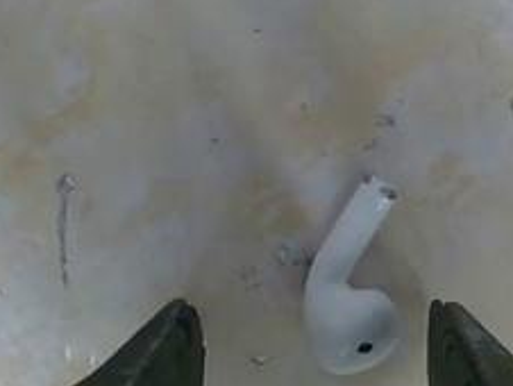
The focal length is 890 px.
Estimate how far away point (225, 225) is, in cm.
14.9
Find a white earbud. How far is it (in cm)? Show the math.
Position in the image: (352, 323)
Endpoints: (349, 198), (352, 373)
Size in the image = √((352 − 349)² + (373 − 198)²) = 175 px
Physical size ≈ 3.0 cm
Depth = focal length × physical size / size in the image = 890 × 3.0 / 175 = 15.3 cm
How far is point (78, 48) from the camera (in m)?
0.139
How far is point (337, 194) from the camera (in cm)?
14.8
